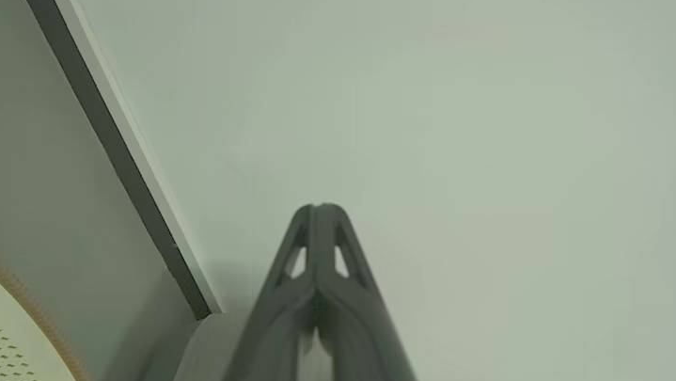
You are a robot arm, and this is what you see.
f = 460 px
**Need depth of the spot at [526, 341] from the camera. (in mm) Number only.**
781

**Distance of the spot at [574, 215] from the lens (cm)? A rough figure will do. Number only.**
68

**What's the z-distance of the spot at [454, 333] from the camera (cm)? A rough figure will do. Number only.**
79

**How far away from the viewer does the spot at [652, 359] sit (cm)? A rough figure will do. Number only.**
76

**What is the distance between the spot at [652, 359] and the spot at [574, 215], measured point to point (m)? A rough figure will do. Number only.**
0.32

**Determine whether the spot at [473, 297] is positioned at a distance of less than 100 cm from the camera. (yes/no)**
Yes

